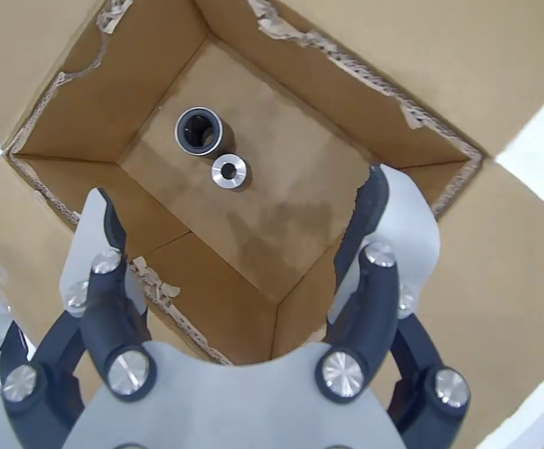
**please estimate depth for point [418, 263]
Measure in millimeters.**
88 mm.

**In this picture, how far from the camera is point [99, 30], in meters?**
0.197 m.

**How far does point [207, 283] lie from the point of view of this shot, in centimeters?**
29.0 cm.

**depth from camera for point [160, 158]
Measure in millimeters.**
353 mm.

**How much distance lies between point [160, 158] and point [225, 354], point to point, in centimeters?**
24.8 cm.

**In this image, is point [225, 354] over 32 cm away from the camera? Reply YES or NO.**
NO.

